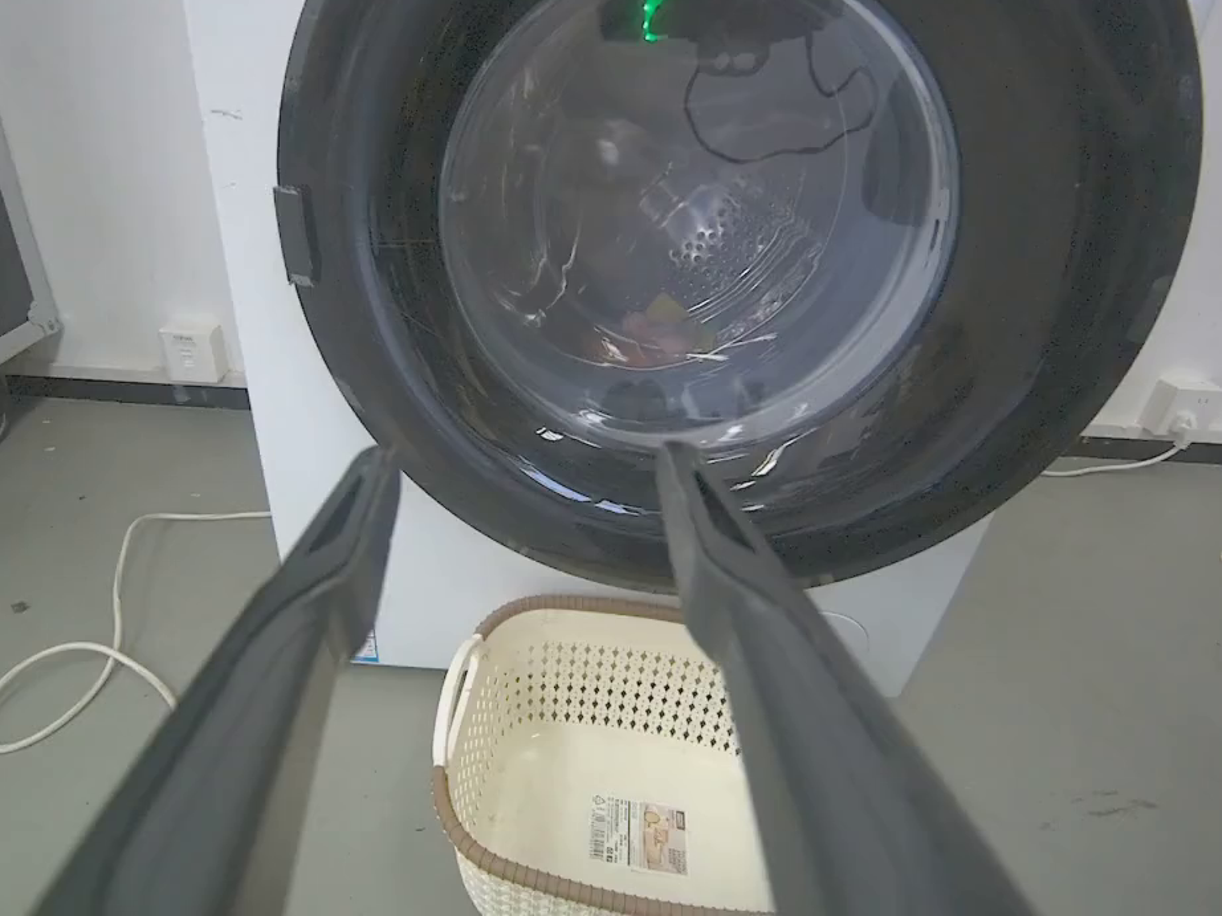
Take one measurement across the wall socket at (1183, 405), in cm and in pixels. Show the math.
Real size: about 10.4 cm
Opposite edges: (1169, 436), (1196, 377)
Size in the image = sqrt((1196 - 1169)^2 + (436 - 377)^2) = 65 px
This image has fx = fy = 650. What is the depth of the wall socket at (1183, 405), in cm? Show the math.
Depth = focal length * real size / size in the image = 650 * 10.4 / 65 = 104.0 cm
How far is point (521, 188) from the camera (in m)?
0.452
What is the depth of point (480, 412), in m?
0.482
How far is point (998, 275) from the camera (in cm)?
38.8
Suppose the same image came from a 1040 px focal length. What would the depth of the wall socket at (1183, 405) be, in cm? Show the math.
Depth = focal length * real size / size in the image = 1040 * 10.4 / 65 = 166.4 cm
